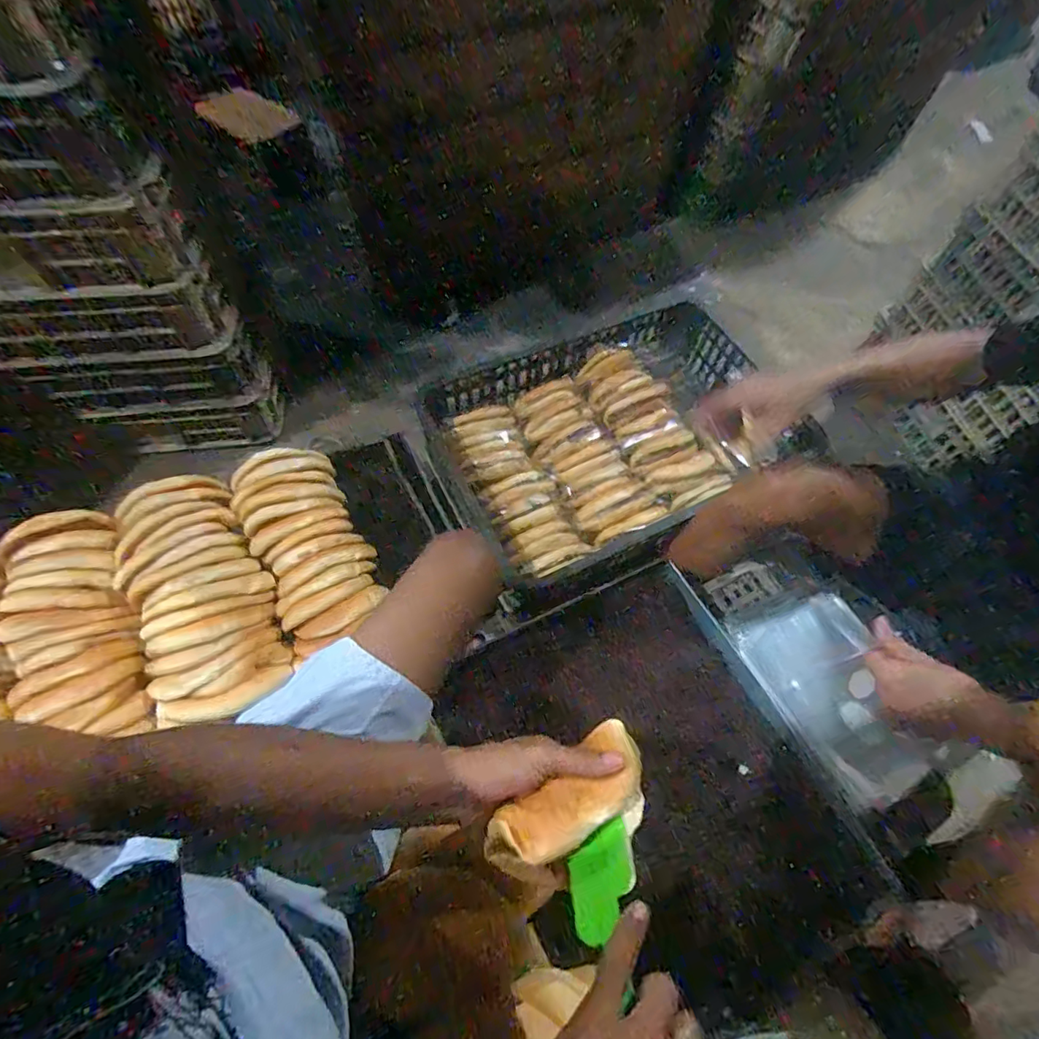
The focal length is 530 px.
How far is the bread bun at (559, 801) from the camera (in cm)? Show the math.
Endpoints: (491, 863), (635, 743)
True size ≈ 14.9 cm
Size in the image = sqrt((635 - 491)^2 + (863 - 743)^2) = 187 px
Distance from the camera = focal length * true size / size in the image = 530 * 14.9 / 187 = 42.2 cm
